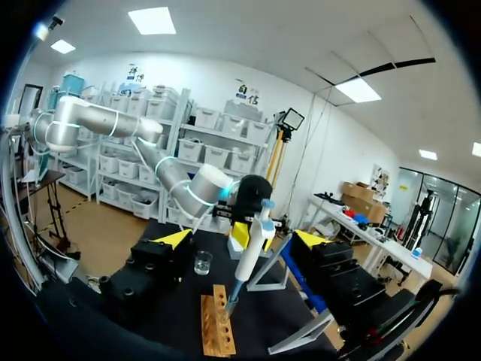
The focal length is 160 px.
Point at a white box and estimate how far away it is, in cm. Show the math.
Position in the image: (216, 156)
Endpoints: (205, 154), (226, 160)
Size in pixels = √((226 − 205)² + (160 − 154)²) = 22 px
Real size ≈ 25.2 cm
Depth = focal length × real size ÷ size in pixels = 160 × 25.2 ÷ 22 = 183.3 cm
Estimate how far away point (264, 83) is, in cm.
229.0
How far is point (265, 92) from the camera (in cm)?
232.6
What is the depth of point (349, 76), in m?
1.487
